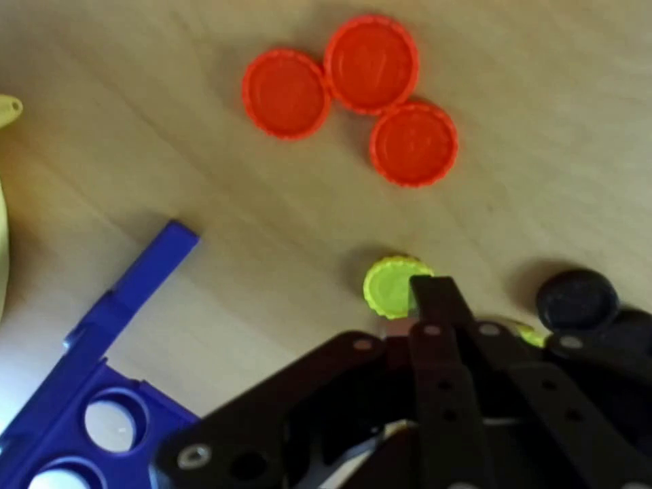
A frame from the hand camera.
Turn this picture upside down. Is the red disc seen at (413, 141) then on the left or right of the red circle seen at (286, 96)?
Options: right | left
left
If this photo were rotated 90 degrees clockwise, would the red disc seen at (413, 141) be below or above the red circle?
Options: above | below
below
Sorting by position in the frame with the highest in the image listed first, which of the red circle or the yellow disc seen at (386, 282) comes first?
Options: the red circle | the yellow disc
the red circle
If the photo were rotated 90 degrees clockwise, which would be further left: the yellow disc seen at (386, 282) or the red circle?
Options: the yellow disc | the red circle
the yellow disc
